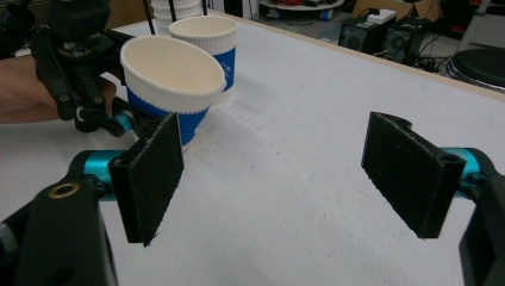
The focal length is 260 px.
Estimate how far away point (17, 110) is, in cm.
24.0
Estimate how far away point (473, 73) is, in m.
0.855
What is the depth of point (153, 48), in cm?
21.4
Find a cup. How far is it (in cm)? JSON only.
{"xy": [174, 74], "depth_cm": 21.8}
